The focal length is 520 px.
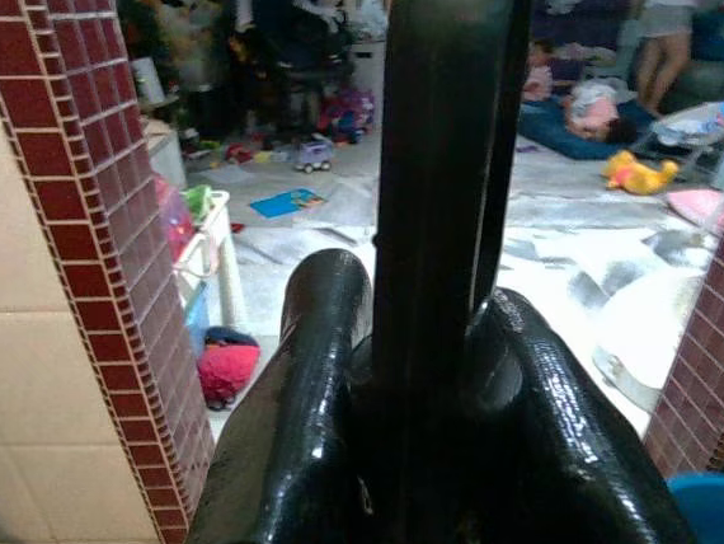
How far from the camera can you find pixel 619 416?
0.060 meters

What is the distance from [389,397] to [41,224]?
24.75 inches

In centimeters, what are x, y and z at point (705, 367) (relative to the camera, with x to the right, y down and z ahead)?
(55.8, 15.6, 82.4)

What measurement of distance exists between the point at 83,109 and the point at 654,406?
103.0 cm

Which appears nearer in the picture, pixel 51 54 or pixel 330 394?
pixel 330 394

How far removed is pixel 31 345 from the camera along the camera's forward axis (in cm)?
66.1

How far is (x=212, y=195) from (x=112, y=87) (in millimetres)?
636

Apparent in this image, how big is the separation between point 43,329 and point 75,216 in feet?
0.568

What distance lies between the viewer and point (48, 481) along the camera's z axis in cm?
78.9

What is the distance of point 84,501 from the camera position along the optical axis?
0.810m

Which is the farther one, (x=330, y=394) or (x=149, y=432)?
(x=149, y=432)

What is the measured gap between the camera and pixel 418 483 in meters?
0.062

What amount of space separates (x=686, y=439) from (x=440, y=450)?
1016 millimetres

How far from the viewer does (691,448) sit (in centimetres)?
85.7

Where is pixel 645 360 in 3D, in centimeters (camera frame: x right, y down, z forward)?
(62.3, 19.4, 111.7)

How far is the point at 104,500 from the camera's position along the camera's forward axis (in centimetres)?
80.6

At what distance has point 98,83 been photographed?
574mm

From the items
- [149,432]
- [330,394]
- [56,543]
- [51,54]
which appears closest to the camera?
[330,394]

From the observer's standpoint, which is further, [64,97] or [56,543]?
[56,543]

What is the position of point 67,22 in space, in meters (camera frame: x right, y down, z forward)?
(-0.287, -0.244, 0.520)

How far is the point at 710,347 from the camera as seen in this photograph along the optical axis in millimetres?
810

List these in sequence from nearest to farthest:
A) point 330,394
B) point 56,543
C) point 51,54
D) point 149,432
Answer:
point 330,394 → point 51,54 → point 149,432 → point 56,543

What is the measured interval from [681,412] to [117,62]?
101.0 centimetres
